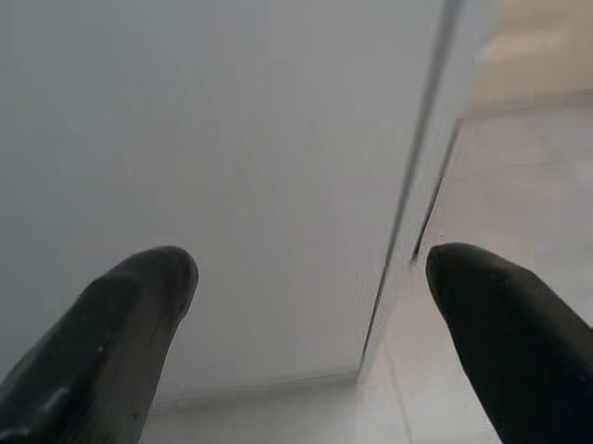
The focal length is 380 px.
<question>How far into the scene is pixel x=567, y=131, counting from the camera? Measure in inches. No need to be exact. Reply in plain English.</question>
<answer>Pixel x=567, y=131 lies at roughly 36 in from the camera.</answer>
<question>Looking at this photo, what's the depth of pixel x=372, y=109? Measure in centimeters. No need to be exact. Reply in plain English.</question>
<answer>The camera is separated from pixel x=372, y=109 by 19 cm.</answer>
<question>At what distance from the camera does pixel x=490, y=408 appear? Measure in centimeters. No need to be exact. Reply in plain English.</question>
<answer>Pixel x=490, y=408 has a depth from the camera of 8 cm.</answer>
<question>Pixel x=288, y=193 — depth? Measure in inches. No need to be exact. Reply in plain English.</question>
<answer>Along the camera's viewing axis, pixel x=288, y=193 is 9 in out.</answer>
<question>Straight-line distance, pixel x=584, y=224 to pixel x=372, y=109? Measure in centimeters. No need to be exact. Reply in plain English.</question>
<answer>Measured in 3D, the distance from pixel x=584, y=224 to pixel x=372, y=109 is 85 cm.</answer>
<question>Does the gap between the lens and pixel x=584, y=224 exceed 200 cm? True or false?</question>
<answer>False.</answer>
